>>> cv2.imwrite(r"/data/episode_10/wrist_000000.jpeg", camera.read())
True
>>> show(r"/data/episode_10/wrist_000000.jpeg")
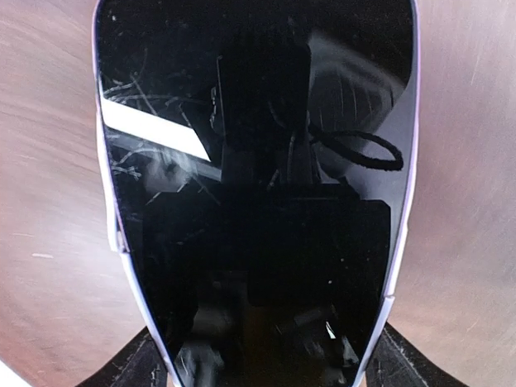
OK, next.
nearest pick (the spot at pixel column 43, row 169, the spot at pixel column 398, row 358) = spot at pixel column 398, row 358
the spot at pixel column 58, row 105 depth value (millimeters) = 148
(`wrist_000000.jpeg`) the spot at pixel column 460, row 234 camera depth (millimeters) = 154
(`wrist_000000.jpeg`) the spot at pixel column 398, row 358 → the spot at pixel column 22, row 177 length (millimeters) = 232
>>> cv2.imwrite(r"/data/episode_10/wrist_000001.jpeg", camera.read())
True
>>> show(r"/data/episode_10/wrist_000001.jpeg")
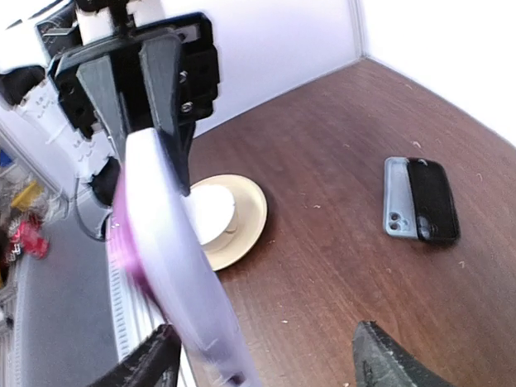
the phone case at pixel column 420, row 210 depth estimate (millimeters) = 368
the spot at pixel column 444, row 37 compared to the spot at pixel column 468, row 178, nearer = spot at pixel column 468, row 178
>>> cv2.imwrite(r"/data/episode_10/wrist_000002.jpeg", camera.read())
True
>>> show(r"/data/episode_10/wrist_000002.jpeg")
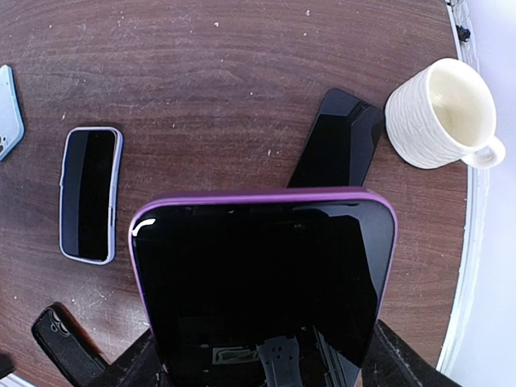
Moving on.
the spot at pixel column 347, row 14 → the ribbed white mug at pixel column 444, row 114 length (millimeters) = 172
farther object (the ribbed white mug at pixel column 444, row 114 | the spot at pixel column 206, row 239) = ribbed white mug at pixel column 444, row 114
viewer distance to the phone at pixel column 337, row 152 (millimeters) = 276
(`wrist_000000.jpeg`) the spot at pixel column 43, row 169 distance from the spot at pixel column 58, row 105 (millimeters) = 44
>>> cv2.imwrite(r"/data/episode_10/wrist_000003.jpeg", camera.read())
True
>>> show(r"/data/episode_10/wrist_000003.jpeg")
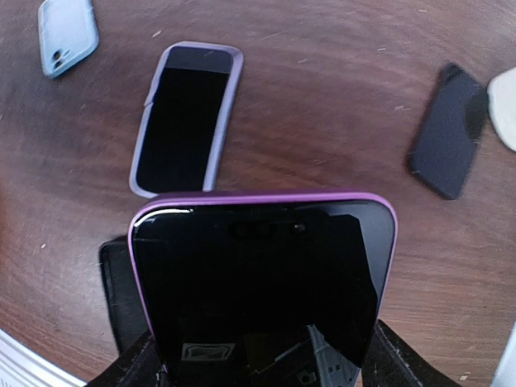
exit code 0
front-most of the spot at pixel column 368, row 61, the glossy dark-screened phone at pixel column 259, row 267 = glossy dark-screened phone at pixel column 259, row 267
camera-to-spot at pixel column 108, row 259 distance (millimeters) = 244
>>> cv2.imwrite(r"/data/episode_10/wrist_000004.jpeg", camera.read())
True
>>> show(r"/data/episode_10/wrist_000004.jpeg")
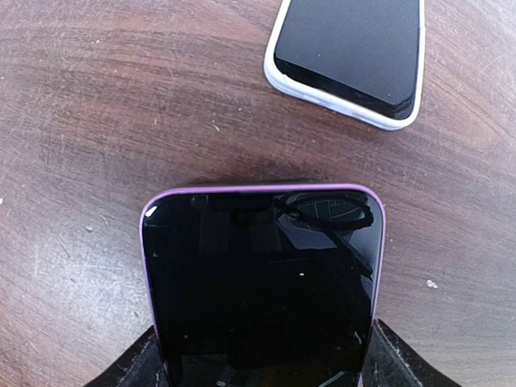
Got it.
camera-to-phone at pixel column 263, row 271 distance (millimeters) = 75
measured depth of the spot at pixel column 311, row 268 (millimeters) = 76
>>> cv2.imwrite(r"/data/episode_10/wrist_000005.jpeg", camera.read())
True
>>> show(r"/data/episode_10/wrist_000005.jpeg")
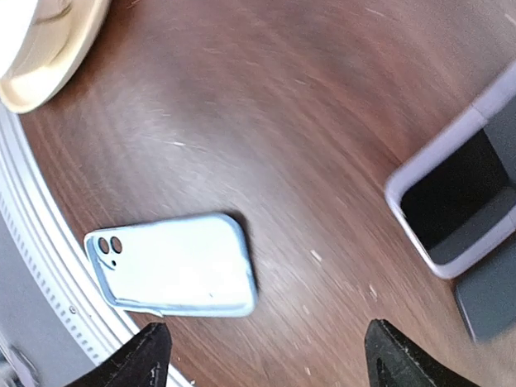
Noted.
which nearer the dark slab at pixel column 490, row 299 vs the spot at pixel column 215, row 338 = dark slab at pixel column 490, row 299
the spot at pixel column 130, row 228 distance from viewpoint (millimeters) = 213
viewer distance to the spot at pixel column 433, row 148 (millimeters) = 146
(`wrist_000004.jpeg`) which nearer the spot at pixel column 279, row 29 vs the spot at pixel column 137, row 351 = spot at pixel column 137, row 351
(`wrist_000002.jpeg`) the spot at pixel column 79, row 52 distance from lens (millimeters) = 294
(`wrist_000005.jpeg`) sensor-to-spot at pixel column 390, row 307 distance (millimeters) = 173
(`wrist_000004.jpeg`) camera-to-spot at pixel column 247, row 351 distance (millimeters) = 78
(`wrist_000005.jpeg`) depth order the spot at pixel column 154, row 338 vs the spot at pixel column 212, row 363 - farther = spot at pixel column 212, row 363
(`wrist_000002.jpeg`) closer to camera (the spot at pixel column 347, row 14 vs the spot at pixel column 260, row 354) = spot at pixel column 260, row 354
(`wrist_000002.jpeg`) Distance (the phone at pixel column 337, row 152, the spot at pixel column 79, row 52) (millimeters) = 359
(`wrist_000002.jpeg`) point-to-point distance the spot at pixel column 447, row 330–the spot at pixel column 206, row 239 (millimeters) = 362
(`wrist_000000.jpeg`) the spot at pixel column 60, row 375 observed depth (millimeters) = 159
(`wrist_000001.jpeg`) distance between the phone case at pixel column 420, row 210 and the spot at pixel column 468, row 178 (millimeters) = 142
